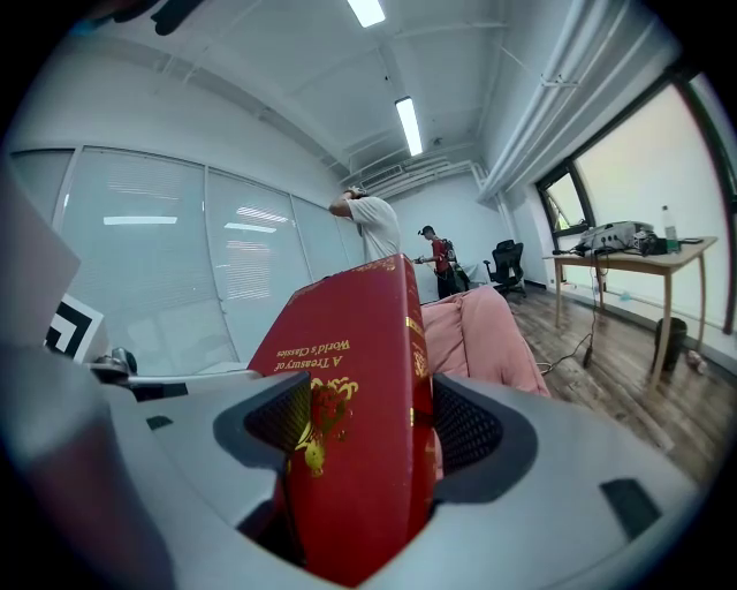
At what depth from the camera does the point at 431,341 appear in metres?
0.502

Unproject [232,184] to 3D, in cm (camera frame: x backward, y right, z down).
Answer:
(-123.6, -130.2, -102.7)

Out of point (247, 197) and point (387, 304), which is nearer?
point (387, 304)

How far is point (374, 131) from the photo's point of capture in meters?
2.279

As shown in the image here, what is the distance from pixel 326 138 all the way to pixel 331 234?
1583mm

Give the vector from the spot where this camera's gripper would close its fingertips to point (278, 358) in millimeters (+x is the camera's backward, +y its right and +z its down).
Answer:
(-14, -63, -2)

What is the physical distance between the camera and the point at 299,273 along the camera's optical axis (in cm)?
188.7

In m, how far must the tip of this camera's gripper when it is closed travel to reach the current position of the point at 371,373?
0.021

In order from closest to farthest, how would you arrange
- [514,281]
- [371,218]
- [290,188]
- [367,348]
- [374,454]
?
[374,454]
[367,348]
[371,218]
[290,188]
[514,281]

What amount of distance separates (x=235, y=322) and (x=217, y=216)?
2.918 feet

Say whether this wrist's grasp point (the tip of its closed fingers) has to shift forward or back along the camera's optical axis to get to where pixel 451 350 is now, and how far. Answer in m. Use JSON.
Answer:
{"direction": "forward", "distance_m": 0.377}

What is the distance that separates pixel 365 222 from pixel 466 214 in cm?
304.1

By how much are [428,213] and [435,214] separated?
0.148 m

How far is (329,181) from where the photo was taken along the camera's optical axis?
3011 mm

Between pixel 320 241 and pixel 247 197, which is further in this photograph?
pixel 320 241

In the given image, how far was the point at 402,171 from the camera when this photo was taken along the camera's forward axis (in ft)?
9.797

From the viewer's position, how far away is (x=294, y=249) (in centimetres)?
188.9

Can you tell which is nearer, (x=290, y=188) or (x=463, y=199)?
(x=290, y=188)

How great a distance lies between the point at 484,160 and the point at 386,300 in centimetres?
414.3

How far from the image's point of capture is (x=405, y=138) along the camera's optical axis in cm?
195.9

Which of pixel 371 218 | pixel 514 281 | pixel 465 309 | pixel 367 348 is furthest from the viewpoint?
pixel 514 281

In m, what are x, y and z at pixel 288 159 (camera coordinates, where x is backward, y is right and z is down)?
(-2.013, -1.164, -1.927)

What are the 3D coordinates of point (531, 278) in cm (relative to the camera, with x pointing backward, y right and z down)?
(-251.5, 299.1, -27.3)

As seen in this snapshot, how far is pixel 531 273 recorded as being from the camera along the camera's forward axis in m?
2.488

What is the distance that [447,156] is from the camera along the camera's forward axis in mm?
2747

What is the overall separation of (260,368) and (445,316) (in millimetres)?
510

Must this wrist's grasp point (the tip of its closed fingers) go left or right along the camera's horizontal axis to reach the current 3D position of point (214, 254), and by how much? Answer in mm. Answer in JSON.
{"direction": "left", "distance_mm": 1166}
